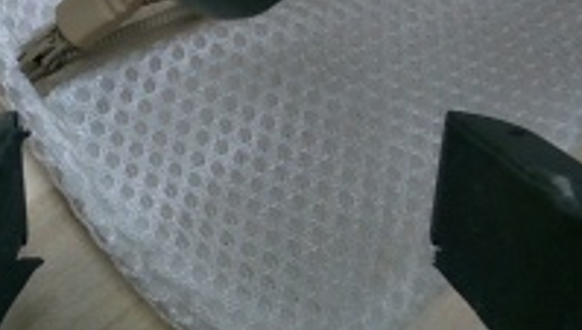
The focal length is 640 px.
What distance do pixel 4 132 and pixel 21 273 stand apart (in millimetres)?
33

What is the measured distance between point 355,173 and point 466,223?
0.05m

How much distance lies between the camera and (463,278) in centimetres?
9.0

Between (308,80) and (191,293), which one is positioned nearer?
(191,293)

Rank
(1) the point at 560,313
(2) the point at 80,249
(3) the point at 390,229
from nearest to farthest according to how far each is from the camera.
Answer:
(1) the point at 560,313 < (2) the point at 80,249 < (3) the point at 390,229

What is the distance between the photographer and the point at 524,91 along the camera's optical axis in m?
0.16

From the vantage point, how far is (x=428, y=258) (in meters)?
0.14

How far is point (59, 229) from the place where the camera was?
0.11 meters

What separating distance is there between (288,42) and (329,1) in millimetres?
16

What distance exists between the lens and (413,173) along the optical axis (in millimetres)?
139

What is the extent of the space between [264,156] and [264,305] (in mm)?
29

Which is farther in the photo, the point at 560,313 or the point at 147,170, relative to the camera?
the point at 147,170

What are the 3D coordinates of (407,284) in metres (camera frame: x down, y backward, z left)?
(0.023, -0.132, -0.022)

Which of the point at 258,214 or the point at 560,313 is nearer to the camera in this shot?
the point at 560,313

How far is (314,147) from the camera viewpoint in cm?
13.4

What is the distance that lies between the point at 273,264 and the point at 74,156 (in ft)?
0.14

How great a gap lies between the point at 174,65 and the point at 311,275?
4.9 centimetres

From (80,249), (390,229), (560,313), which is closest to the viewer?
(560,313)

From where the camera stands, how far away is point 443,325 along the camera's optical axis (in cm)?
13.7

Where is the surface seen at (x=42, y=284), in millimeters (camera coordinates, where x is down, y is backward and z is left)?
(21, -108, 44)

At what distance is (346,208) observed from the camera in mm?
132

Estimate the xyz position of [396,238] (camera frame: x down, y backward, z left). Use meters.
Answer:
(0.014, -0.134, -0.020)

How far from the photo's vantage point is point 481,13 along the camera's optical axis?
160 mm
